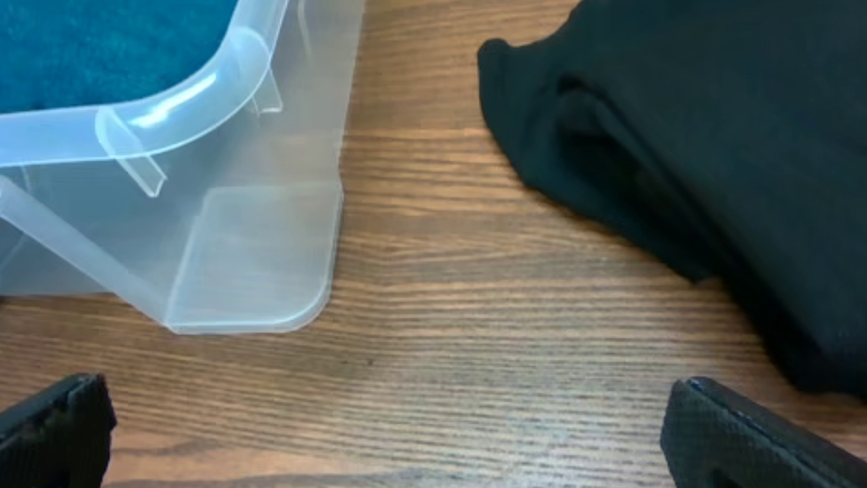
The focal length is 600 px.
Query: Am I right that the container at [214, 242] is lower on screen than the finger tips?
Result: no
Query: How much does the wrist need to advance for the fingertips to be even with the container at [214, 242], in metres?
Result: 0.115
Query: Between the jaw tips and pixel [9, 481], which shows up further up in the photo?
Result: the jaw tips
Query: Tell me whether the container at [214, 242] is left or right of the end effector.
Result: left
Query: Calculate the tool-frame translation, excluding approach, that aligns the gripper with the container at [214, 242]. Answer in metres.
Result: left 0.062 / down 0.034
